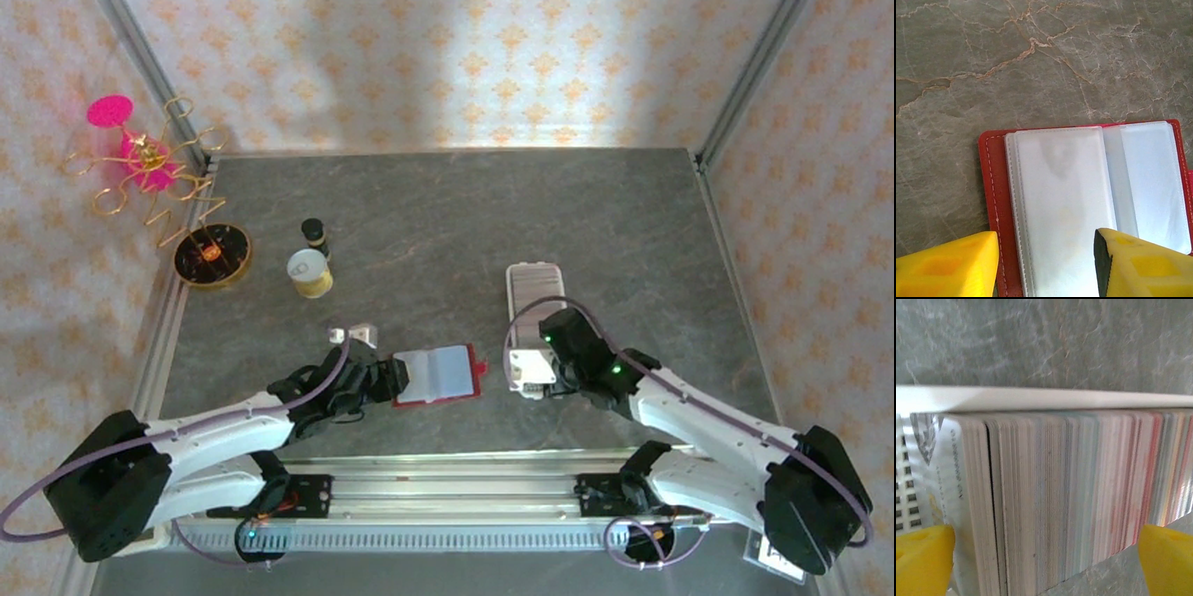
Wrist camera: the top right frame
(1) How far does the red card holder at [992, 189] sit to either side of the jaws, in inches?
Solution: 1 in to the left.
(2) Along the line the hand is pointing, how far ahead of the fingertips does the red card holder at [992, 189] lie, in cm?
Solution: 2 cm.
